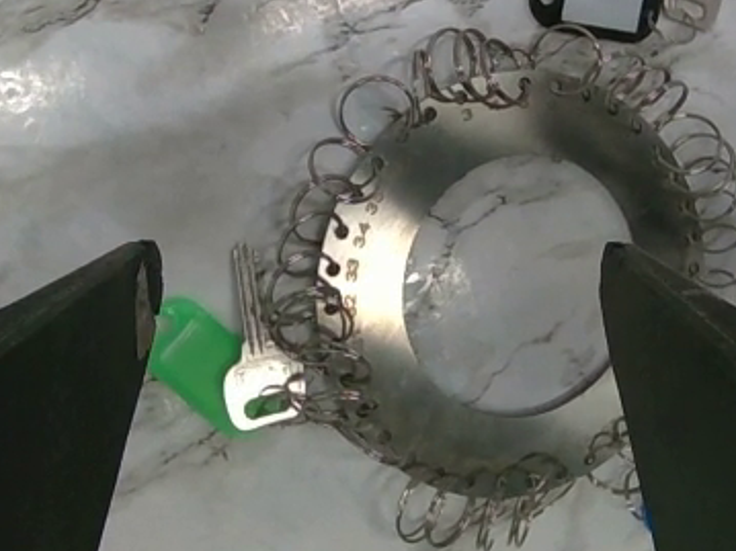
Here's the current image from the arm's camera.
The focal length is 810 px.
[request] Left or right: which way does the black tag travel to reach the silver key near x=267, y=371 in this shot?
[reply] left
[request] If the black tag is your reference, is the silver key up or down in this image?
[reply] down
